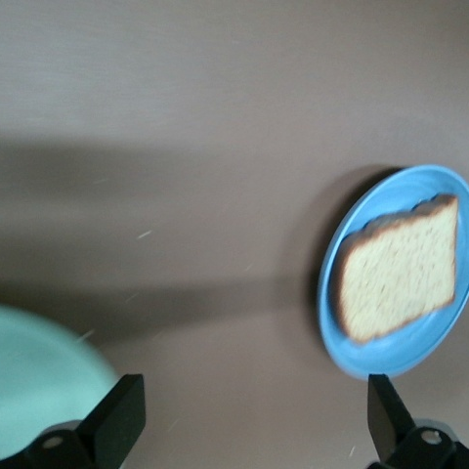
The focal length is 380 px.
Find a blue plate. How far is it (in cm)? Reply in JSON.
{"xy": [392, 354], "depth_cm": 37.6}
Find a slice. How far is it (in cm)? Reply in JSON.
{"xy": [394, 271], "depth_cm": 32.8}
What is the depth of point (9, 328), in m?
0.191
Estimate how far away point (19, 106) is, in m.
0.185
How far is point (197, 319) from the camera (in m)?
0.266
